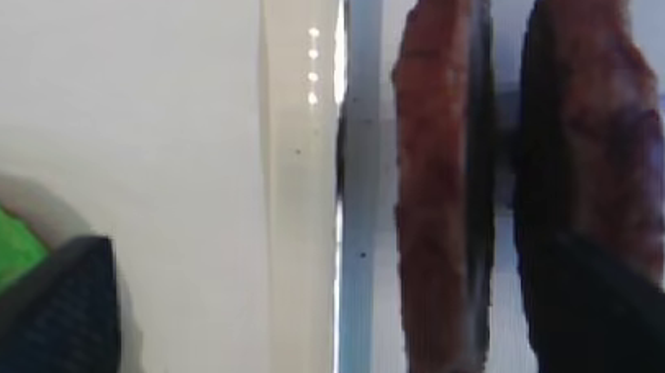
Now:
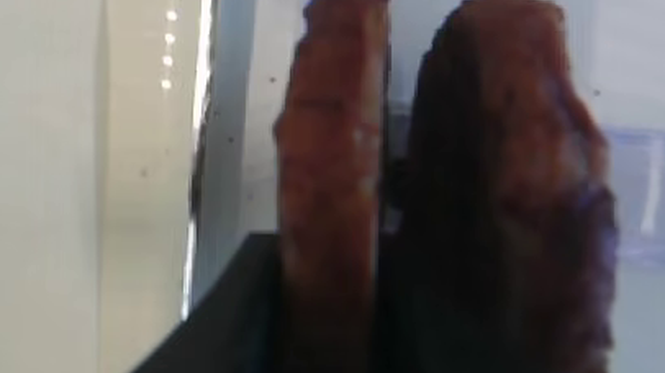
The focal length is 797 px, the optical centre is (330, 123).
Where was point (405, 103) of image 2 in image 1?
[515, 81]
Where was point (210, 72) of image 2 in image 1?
[346, 60]
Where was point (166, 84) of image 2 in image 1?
[313, 77]
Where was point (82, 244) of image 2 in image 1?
[253, 211]
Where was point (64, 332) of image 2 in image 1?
[242, 284]
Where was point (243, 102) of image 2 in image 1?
[375, 89]
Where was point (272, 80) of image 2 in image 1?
hidden
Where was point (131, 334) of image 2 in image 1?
[295, 285]
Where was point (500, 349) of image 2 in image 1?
on the gripper
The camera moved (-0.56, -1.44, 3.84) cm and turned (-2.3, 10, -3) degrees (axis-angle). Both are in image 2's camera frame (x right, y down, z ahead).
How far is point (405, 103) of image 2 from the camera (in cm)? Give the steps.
Match in image 1: (515, 81)
Lens distortion: small
Without the rotation = (515, 81) rotated by (2.3, -10, 3) degrees = (376, 56)
Disparity in y = 56 - 103 = -47 px
Pixels from centre = 56 - 123 = -67 px
Depth = (focal length * move down - pixels from centre * move ahead) / disparity = (797 * (-1.44) - (-67) * 3.84) / (-47) = (-1147.68 - (-257.28)) / (-47) = -890.4 / (-47) = 18.9 cm
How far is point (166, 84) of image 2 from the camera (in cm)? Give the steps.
Match in image 1: (313, 77)
Lens distortion: small
Without the rotation = (313, 77) rotated by (2.3, -10, 3) degrees = (175, 39)
Disparity in y = 39 - 84 = -45 px
Pixels from centre = 39 - 123 = -84 px
Depth = (focal length * move down - pixels from centre * move ahead) / disparity = (797 * (-1.44) - (-84) * 3.84) / (-45) = (-1147.68 - (-322.56)) / (-45) = -825.12 / (-45) = 18.3 cm
